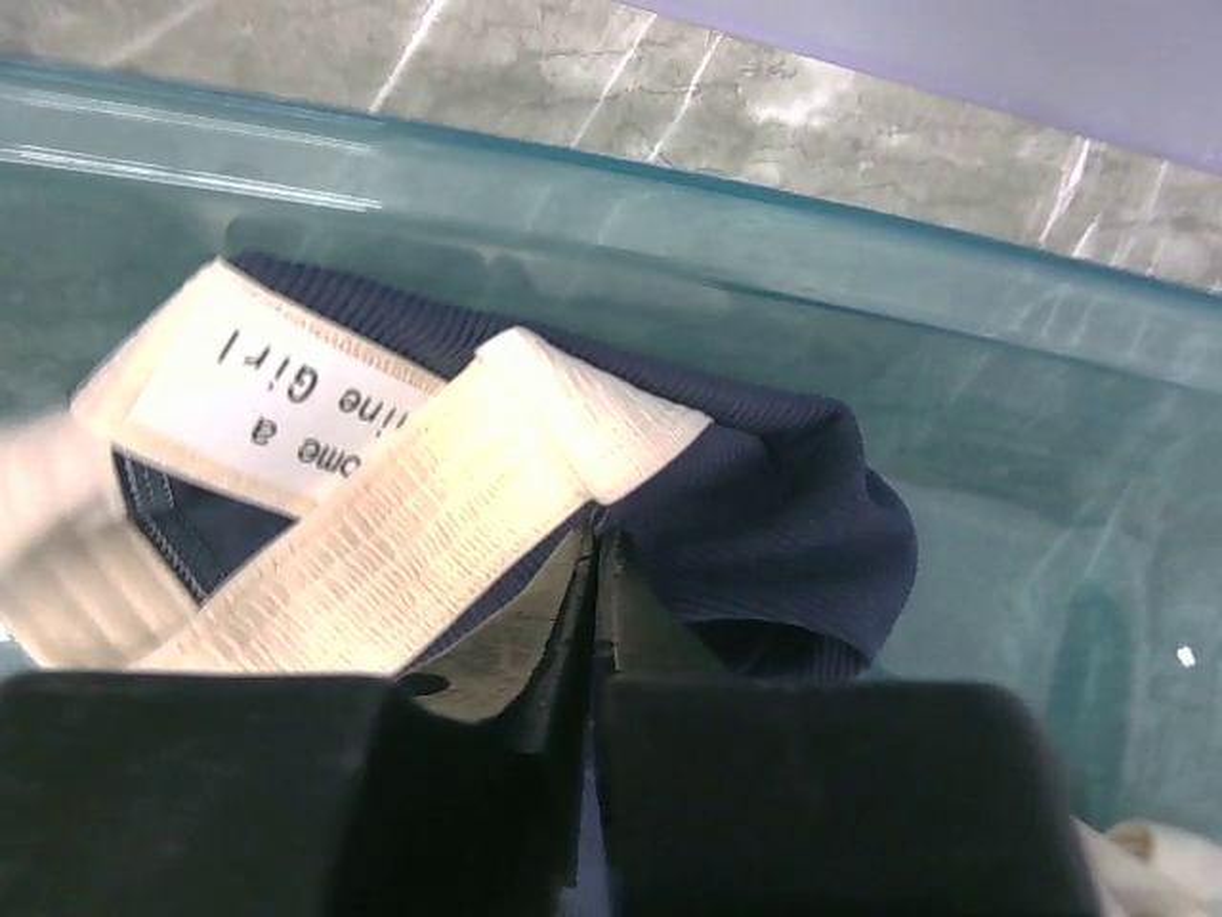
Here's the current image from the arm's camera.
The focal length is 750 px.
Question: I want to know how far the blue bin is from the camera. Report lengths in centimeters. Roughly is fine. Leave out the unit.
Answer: 19

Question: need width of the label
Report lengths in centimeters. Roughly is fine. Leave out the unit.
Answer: 5

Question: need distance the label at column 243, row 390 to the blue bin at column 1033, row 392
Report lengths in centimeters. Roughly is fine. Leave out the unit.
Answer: 19

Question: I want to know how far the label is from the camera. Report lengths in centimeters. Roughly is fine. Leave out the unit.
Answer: 16

